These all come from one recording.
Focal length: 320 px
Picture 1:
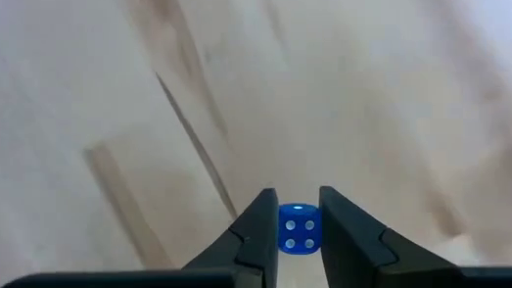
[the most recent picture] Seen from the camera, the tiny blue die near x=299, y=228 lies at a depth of 10 centimeters.
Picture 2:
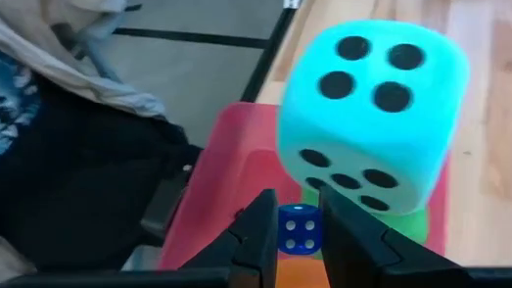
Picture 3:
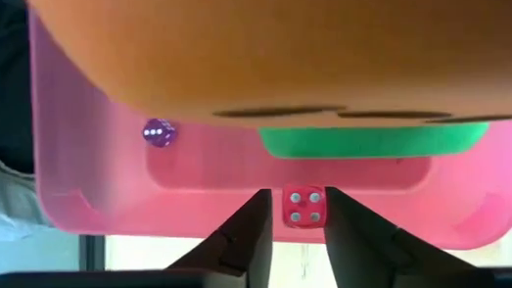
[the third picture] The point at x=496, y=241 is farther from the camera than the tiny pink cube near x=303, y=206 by 5 centimeters.
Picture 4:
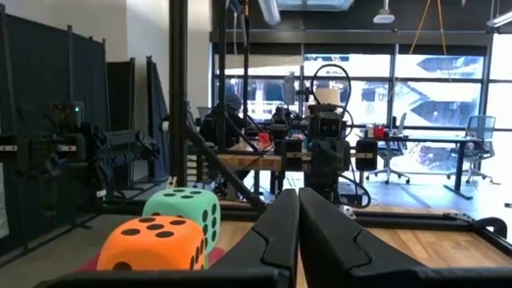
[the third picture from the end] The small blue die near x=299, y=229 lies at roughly 10 centimeters from the camera.
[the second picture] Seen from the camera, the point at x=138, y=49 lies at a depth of 191 centimeters.
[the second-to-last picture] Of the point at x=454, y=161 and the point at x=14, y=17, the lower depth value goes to the point at x=454, y=161.
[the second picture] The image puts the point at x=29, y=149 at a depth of 56 centimeters.
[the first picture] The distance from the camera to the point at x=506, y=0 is 14 centimeters.
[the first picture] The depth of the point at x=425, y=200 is 14 centimeters.
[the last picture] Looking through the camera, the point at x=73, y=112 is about 82 centimeters away.
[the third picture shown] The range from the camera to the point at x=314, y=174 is 18 centimeters.
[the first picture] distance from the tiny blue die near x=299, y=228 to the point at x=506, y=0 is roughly 14 centimeters
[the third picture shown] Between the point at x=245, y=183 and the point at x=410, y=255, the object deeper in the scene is the point at x=245, y=183.
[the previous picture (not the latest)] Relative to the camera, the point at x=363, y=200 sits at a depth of 17 centimeters.
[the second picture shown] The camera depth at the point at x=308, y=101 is 15 centimeters.
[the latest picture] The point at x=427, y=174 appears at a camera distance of 450 centimeters.
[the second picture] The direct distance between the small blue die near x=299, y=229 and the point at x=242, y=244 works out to 4 centimeters.
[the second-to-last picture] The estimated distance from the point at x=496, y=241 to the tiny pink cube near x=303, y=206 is 12 centimeters.
